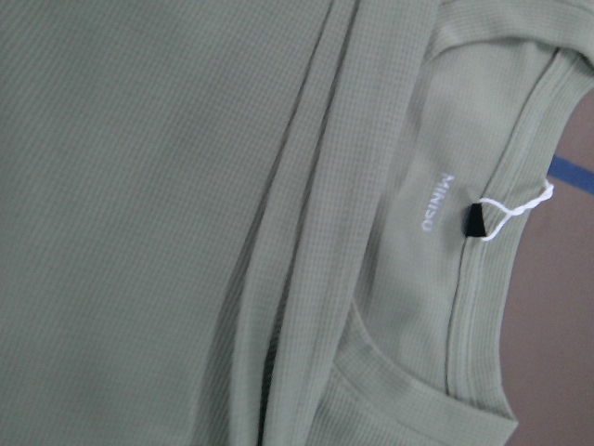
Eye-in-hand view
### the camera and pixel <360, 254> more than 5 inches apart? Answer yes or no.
Yes.

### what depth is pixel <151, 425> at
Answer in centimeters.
~16 centimeters.

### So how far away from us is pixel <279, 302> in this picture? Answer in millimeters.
~171 millimeters.

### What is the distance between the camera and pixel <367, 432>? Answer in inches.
~7 inches.

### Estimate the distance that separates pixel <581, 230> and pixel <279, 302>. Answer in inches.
~6 inches.

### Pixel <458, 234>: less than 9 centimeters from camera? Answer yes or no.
No.

